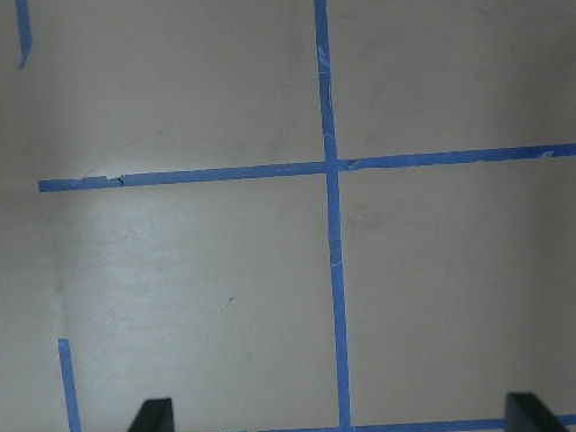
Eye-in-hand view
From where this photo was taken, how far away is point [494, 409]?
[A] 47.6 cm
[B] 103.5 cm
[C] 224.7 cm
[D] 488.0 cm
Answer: [A] 47.6 cm
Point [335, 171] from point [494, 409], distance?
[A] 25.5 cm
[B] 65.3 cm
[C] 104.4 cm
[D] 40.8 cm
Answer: [A] 25.5 cm
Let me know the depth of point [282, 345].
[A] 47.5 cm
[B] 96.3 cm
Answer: [A] 47.5 cm
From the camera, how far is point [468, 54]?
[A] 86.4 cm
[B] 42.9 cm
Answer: [B] 42.9 cm
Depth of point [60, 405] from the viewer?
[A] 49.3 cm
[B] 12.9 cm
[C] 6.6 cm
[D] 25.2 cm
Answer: [A] 49.3 cm
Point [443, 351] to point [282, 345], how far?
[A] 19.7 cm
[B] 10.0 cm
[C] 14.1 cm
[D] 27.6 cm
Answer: [C] 14.1 cm
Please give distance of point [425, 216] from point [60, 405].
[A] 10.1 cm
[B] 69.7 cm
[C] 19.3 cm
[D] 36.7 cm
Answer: [D] 36.7 cm
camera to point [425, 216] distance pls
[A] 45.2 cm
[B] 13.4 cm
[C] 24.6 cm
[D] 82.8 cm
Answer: [A] 45.2 cm
